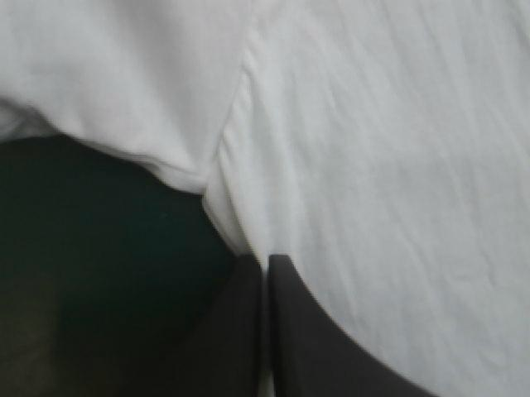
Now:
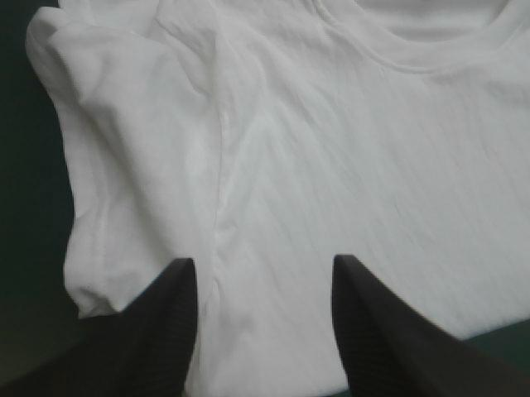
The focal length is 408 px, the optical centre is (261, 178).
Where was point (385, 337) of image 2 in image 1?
on the gripper
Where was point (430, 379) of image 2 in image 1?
on the gripper
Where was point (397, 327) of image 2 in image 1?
on the gripper
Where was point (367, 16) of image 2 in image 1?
out of view
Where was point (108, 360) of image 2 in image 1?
on the gripper
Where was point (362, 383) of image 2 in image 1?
on the gripper
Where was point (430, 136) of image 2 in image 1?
out of view
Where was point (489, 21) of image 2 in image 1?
out of view
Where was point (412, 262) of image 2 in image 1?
out of view
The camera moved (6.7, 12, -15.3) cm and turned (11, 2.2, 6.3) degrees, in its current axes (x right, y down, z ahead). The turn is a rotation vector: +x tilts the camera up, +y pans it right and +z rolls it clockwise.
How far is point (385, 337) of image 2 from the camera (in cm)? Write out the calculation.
Match in image 1: it moves with the camera, so can't triangulate
Depth ≈ 7.6 cm
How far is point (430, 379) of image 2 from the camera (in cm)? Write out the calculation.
Match in image 1: it moves with the camera, so can't triangulate
Depth ≈ 6.2 cm
